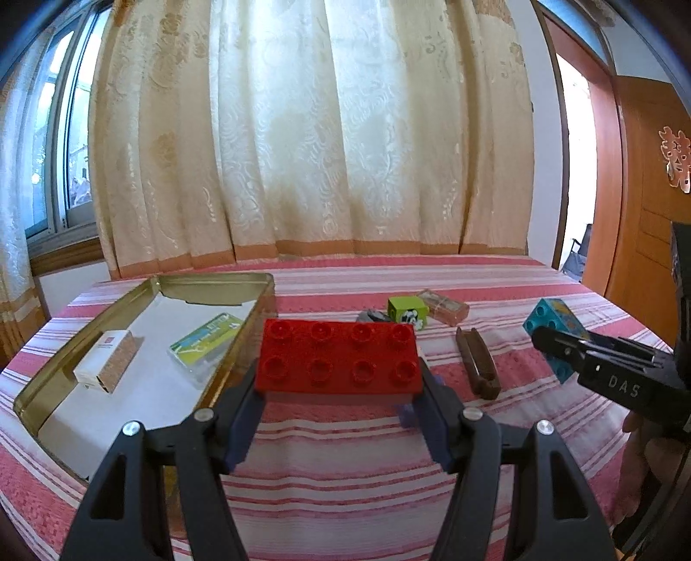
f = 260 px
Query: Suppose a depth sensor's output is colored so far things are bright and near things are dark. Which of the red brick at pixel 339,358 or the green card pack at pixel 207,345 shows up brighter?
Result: The green card pack
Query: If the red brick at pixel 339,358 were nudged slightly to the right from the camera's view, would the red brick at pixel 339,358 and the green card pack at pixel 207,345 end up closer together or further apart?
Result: Further apart
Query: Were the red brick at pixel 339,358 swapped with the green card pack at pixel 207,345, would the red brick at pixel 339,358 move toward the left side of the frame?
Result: Yes
